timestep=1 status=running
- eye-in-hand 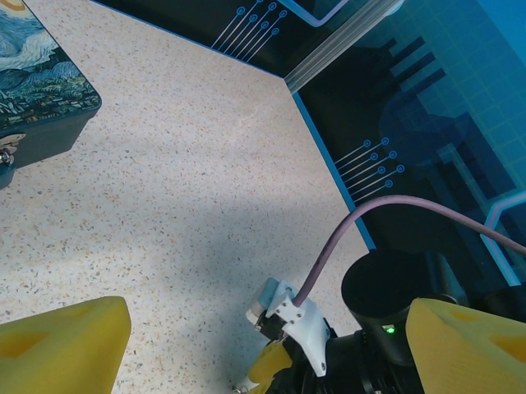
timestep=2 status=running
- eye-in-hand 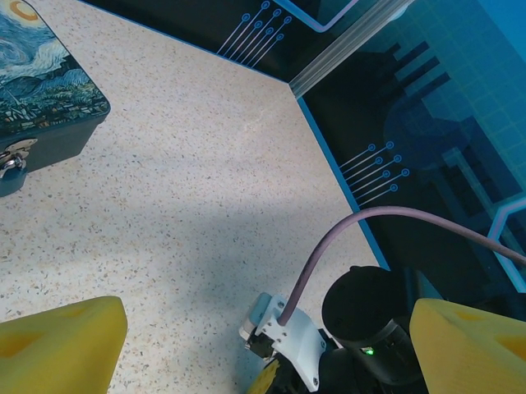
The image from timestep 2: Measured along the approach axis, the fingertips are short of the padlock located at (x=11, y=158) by 158 mm.
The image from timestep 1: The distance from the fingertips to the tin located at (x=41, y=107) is 251 mm.
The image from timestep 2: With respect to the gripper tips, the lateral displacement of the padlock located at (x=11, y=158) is 197 mm to the left.
